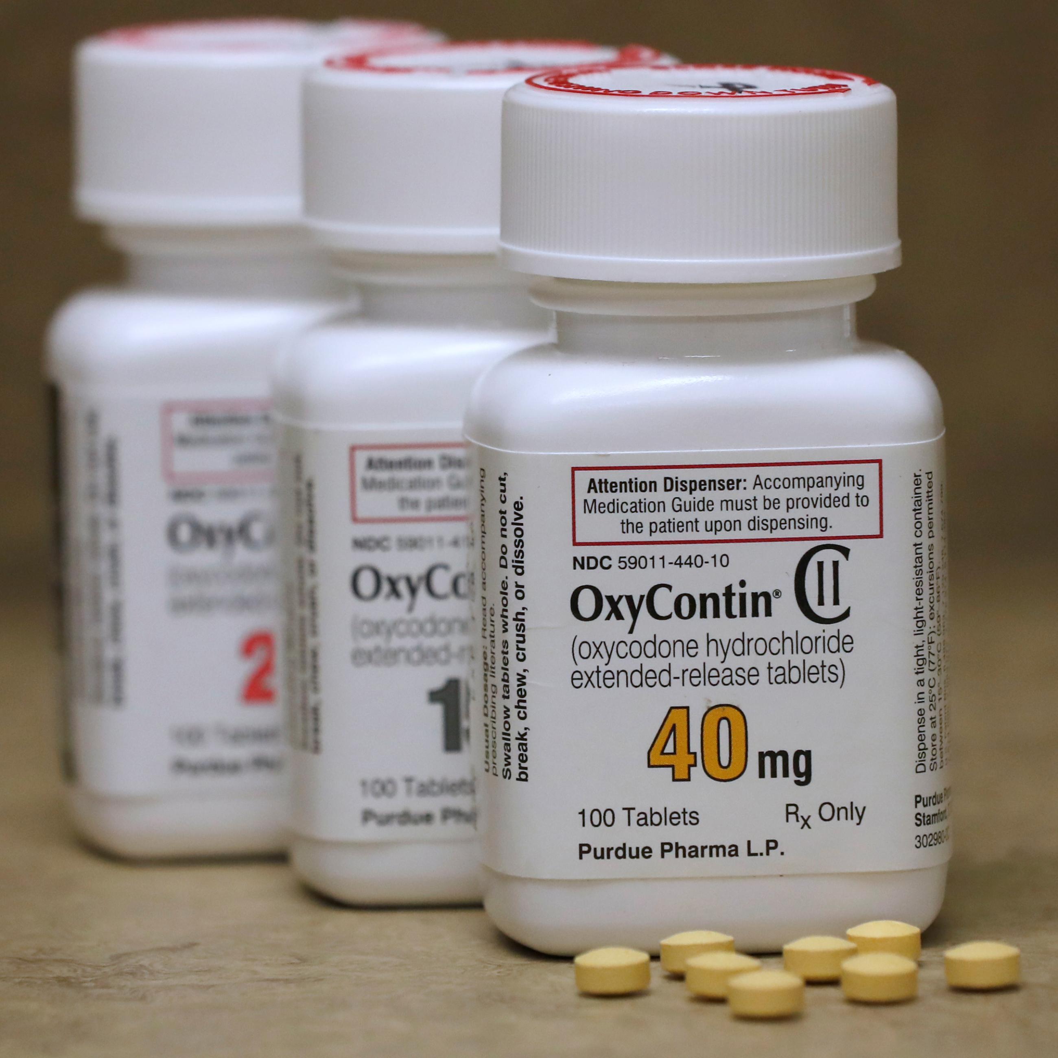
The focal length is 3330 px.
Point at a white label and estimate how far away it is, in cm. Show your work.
Pixel: (712, 663)
Edge pixels: (475, 667), (945, 655)
Size in the image = √((945 - 475)² + (667 - 655)²) = 470 px
Actual size ≈ 4.6 cm
Distance from the camera = focal length · actual size / size in the image = 3330 · 4.6 / 470 = 32.6 cm
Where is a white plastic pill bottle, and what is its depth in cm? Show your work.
Pixel: (708, 523)
Edge pixels: (702, 72), (739, 948)
Size in the image = √((739 - 702)² + (948 - 72)²) = 877 px
Actual size ≈ 8.5 cm
Distance from the camera = focal length · actual size / size in the image = 3330 · 8.5 / 877 = 32.3 cm
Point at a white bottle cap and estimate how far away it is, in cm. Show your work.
Pixel: (700, 173)
Edge pixels: (503, 173), (894, 177)
Size in the image = √((894 - 503)² + (177 - 173)²) = 391 px
Actual size ≈ 3.7 cm
Distance from the camera = focal length · actual size / size in the image = 3330 · 3.7 / 391 = 31.5 cm
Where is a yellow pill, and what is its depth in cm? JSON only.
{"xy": [879, 978], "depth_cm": 31.6}
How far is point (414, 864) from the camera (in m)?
0.35
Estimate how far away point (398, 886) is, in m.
0.35
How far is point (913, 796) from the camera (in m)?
0.33
